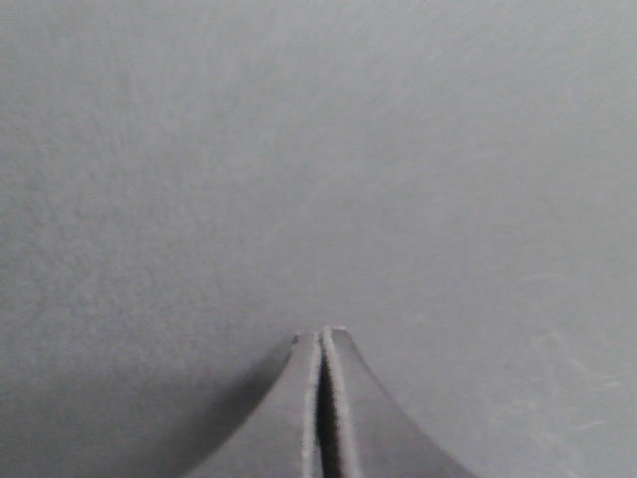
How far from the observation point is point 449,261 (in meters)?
0.126

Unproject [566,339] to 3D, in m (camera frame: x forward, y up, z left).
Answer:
(0.130, -0.029, -0.065)

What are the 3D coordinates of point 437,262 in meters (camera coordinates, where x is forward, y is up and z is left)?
(0.126, -0.009, -0.030)

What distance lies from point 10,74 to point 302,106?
0.220 feet

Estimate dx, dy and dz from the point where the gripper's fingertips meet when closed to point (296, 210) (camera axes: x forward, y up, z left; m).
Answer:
(0.003, 0.036, 0.007)

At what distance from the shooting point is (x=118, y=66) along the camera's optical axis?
0.116 meters

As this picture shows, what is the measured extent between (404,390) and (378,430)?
0.051m

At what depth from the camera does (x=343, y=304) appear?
12.0 centimetres

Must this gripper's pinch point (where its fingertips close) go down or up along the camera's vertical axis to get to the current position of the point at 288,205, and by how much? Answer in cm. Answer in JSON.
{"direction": "up", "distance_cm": 3.8}

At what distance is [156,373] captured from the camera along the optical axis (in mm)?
111

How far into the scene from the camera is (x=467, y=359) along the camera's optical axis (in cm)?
12.5

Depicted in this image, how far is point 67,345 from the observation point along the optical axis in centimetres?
10.9

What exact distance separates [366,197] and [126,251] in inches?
2.32

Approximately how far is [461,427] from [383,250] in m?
0.049

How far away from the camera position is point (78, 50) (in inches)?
4.52

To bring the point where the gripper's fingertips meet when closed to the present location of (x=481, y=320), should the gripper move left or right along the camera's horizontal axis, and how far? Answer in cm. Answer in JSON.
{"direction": "right", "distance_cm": 4.0}

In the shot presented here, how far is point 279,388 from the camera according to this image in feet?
0.281

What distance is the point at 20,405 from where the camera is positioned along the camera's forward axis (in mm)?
106

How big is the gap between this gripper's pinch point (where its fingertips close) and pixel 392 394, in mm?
19

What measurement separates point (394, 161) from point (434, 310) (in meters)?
0.039

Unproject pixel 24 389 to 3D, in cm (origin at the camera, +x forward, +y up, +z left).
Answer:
(10.7, -3.5, 6.5)
